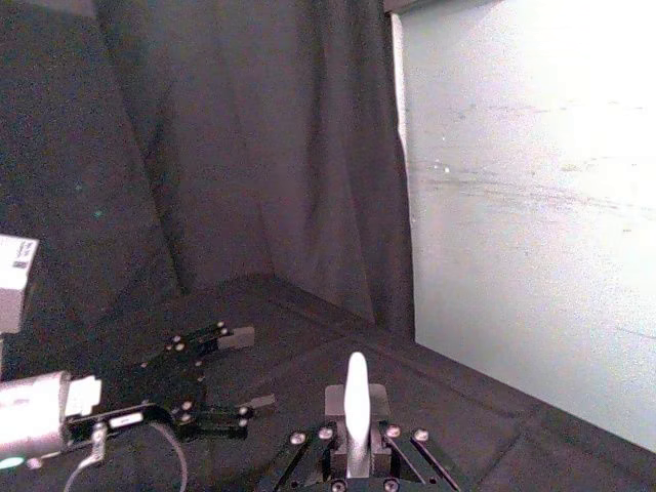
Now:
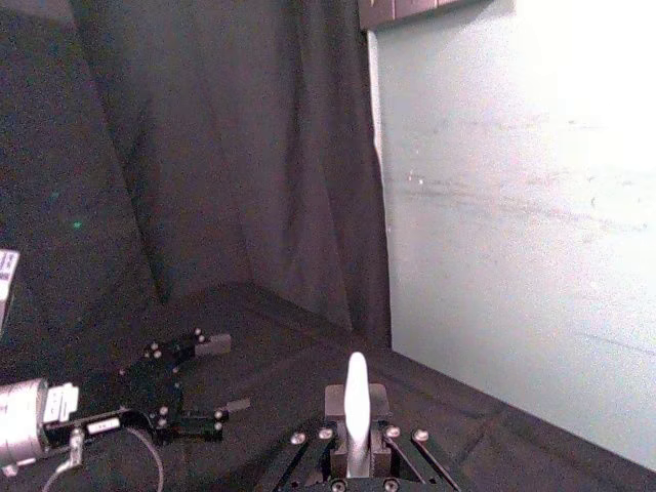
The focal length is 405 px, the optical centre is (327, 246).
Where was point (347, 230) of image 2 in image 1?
[370, 220]
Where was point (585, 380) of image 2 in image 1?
[624, 378]
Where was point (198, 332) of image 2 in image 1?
[221, 325]
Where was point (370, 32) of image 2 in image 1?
[394, 14]
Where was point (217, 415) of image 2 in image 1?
[242, 411]
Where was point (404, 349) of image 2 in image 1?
[430, 343]
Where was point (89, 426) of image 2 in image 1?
[111, 421]
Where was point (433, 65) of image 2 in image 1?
[460, 46]
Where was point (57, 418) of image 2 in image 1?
[80, 412]
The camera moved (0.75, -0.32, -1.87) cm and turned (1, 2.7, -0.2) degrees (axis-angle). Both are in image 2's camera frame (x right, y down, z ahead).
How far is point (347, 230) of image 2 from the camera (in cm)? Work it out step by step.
Same point in image 1: (370, 220)
Lens distortion: small
Corrected for the turn = (370, 220) rotated by (-1, -2.7, 0.2) degrees = (351, 227)
Disparity in x = 351 − 347 = 4 px, too small to triangulate
Depth by eye ≈ 89.2 cm
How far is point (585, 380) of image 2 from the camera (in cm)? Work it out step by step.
Same point in image 1: (624, 378)
Lens distortion: small
Corrected for the turn = (624, 378) rotated by (-1, -2.7, 0.2) degrees = (597, 382)
Disparity in x = 597 − 585 = 12 px
Pixels from centre = 597 − 327 = 270 px
Depth = (focal length × move right − pixels from centre × move ahead) ÷ disparity = (405 × 0.75 − 270 × (-1.87)) ÷ 12 = (303.75 − (-504.9)) ÷ 12 = 808.65 ÷ 12 = 67.4 cm
